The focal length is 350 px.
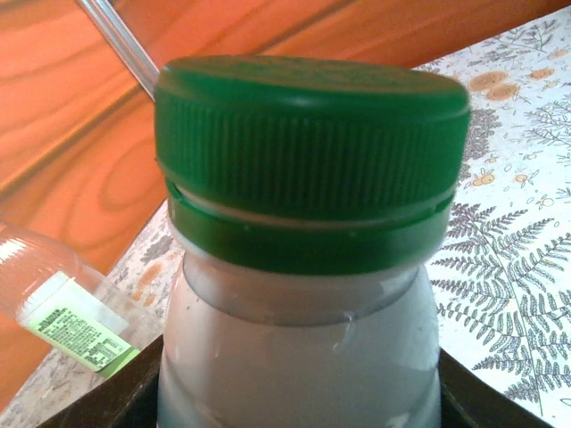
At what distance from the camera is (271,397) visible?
0.174ft

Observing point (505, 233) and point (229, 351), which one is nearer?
point (229, 351)

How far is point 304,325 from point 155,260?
0.487m

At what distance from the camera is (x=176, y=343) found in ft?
0.201

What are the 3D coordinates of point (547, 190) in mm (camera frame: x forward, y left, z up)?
(249, -189, 16)

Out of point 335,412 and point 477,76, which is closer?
point 335,412

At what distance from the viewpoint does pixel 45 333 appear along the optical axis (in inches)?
10.21

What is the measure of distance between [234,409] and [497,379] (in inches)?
7.17

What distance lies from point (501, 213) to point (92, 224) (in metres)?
0.599

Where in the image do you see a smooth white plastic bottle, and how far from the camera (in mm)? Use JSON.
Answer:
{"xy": [295, 358], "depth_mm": 52}

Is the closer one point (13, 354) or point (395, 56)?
point (13, 354)

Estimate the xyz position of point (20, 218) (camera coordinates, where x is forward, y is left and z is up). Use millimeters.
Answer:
(507, 391, -7)

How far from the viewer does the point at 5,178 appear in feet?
1.639

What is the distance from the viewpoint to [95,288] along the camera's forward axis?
0.282 meters

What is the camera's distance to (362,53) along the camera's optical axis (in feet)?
1.874

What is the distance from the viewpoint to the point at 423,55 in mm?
547

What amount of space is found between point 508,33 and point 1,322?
781mm

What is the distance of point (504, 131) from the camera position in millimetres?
318
